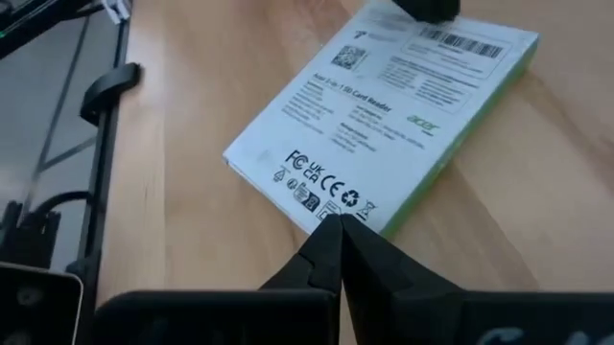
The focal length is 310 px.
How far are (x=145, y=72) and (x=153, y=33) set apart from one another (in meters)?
0.043

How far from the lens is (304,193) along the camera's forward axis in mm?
123

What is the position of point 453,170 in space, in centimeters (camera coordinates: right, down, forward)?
(5.4, -0.2, 11.5)

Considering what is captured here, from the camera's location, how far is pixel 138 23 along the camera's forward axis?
10.00 inches

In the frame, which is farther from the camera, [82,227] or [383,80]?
[82,227]

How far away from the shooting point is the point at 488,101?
115 millimetres

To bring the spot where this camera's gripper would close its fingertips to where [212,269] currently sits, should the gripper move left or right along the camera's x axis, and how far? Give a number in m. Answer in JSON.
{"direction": "left", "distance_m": 0.049}

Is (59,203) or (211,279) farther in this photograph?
(59,203)

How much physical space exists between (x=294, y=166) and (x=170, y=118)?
0.323 ft

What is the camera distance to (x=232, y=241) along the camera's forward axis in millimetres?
129

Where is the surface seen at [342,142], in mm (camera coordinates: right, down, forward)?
(14, -13, 128)

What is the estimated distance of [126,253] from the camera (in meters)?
0.146

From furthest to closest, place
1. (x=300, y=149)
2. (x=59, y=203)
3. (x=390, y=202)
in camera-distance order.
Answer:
(x=59, y=203) > (x=300, y=149) > (x=390, y=202)

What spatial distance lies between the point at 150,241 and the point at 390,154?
11.4 cm

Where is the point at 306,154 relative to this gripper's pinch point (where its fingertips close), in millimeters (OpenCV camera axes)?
(-11, -27, 21)

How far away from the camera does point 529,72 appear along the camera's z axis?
0.122m

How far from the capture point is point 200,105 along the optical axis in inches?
7.09

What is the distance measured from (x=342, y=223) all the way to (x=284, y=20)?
0.146 m

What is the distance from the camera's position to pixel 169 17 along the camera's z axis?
242 mm

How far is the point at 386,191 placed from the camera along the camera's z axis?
0.112 metres

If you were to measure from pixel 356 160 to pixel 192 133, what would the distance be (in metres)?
0.098

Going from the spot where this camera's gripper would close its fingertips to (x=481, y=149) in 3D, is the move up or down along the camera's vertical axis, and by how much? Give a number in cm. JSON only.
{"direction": "up", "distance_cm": 2.8}

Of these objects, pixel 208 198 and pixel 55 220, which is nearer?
pixel 208 198

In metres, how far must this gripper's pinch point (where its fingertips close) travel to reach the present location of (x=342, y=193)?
0.015

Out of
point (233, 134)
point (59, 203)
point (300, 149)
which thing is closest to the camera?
point (300, 149)

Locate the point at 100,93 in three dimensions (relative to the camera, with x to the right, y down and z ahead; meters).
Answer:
(-0.149, -0.058, 0.222)

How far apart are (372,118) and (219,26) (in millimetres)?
144
